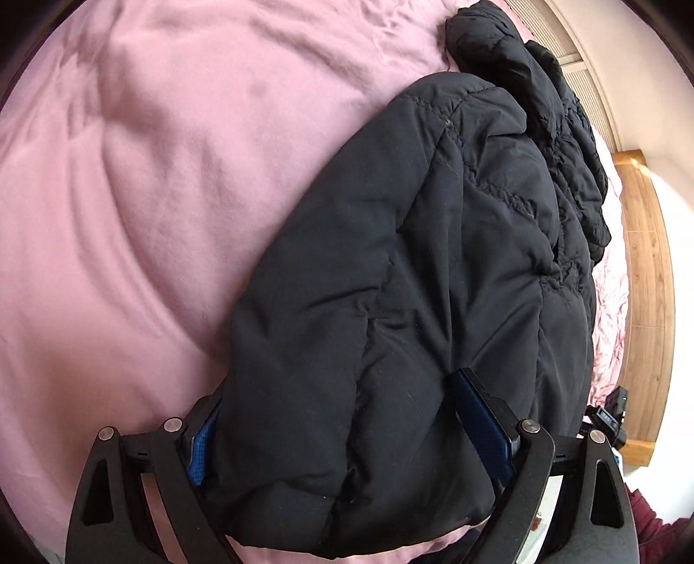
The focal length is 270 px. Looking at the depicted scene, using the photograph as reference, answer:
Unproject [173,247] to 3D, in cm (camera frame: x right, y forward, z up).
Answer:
(-6.4, 7.9, 1.7)

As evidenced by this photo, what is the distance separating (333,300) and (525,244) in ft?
0.328

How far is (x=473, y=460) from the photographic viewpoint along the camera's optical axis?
0.296ft

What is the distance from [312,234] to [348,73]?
0.093m

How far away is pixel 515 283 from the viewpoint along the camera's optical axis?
114 mm

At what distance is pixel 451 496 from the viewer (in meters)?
0.084

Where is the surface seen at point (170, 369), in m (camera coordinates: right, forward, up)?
(-0.069, 0.081, -0.028)

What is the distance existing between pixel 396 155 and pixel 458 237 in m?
0.042

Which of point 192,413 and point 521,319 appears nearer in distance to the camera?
point 192,413

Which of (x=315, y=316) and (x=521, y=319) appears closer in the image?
(x=315, y=316)

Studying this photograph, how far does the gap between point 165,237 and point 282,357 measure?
0.201ft

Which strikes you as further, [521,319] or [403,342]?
[521,319]

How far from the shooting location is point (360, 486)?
0.073 meters

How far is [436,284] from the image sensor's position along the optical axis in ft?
0.312

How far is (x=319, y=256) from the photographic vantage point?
8.2cm

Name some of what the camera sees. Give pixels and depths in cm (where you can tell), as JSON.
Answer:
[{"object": "pink bed cover", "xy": [152, 195]}, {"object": "black padded jacket", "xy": [412, 278], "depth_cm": 9.6}, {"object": "wooden headboard", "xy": [646, 278]}]

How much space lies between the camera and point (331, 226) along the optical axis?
84mm

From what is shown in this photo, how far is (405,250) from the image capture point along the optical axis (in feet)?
0.317
